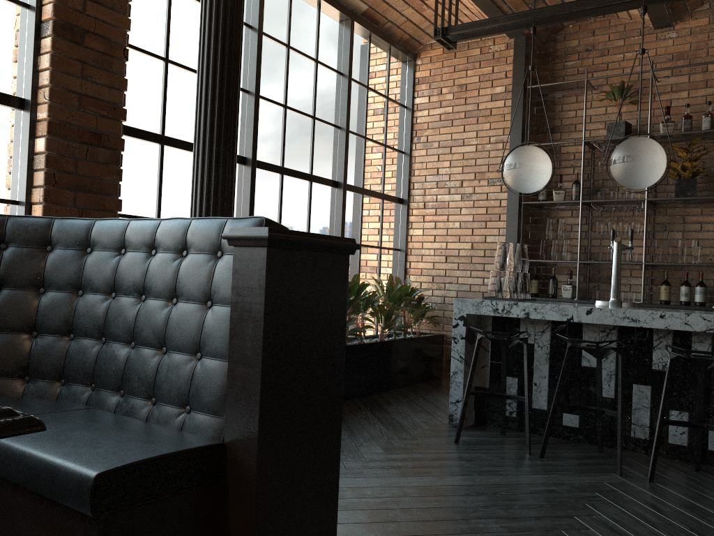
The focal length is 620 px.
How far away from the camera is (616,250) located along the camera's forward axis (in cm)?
409

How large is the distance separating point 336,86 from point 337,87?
0.02 m

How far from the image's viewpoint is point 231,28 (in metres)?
2.84

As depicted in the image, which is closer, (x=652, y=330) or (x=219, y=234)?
(x=219, y=234)

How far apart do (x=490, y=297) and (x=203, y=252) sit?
2765 mm

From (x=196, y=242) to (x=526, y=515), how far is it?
1.85 meters

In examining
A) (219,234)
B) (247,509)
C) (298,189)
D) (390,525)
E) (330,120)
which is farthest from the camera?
(330,120)

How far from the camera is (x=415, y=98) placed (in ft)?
22.3

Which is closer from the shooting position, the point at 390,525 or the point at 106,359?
the point at 106,359

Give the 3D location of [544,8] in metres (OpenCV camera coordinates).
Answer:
(1.31, -1.82, 4.34)

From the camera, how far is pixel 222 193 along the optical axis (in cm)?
282

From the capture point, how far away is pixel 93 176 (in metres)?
3.51

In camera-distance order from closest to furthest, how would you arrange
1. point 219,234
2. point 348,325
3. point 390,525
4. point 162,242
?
1. point 219,234
2. point 162,242
3. point 390,525
4. point 348,325

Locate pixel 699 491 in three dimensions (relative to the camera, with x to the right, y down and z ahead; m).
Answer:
(1.75, 1.15, 3.17)

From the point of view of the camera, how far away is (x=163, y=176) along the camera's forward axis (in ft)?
13.7

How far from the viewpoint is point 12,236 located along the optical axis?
2500 millimetres

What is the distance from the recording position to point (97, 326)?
235 cm

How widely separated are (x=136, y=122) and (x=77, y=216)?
849 mm

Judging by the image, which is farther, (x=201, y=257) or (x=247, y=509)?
(x=201, y=257)

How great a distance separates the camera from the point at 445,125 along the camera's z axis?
6.59 metres

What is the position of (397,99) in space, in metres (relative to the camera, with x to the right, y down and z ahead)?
(0.44, -1.82, 6.70)

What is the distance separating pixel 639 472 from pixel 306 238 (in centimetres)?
263

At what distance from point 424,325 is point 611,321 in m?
3.00
